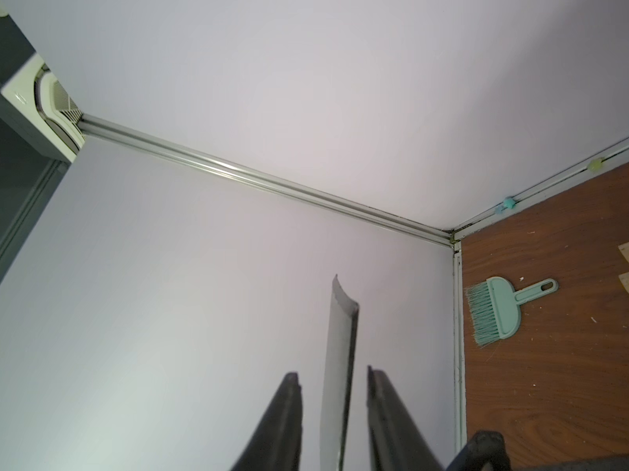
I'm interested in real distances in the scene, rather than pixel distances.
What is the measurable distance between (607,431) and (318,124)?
1.950 ft

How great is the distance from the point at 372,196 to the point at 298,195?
0.593ft

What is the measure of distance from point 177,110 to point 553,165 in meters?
0.704

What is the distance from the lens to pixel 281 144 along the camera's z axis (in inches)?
21.22

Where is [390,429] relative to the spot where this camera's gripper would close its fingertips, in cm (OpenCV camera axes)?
(1.1, -0.4, -2.5)

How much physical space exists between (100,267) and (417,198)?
2.203 feet

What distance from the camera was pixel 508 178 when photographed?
51.9cm

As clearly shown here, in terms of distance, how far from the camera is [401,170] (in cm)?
55.3

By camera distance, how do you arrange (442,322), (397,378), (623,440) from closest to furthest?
(623,440) < (397,378) < (442,322)

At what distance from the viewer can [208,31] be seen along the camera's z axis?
1.202 feet

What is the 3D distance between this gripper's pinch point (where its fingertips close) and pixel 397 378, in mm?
575

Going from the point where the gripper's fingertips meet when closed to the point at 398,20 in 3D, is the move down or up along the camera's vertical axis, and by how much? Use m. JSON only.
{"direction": "up", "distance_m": 0.292}

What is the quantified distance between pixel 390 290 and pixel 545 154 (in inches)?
15.44

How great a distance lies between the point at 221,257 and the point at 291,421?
1.743ft

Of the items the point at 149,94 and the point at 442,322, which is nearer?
the point at 149,94

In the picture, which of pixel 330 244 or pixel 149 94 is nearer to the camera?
pixel 149 94

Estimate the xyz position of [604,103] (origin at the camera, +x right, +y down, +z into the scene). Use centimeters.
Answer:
(40.8, -17.4, 35.3)

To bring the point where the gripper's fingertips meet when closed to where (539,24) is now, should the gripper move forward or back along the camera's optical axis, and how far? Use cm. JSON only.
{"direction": "forward", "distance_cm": 19.6}

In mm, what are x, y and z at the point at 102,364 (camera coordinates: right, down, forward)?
(-361, 205, 465)

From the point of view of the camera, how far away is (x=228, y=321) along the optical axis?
532 mm

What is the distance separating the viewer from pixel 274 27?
0.347m

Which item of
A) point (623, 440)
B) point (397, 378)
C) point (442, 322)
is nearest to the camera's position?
point (623, 440)

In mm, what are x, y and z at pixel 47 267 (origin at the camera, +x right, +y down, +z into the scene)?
(-470, 52, 489)

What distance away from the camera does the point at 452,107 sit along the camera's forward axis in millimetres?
406

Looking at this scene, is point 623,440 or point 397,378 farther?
point 397,378

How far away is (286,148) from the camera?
546mm

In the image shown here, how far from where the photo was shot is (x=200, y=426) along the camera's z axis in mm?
470
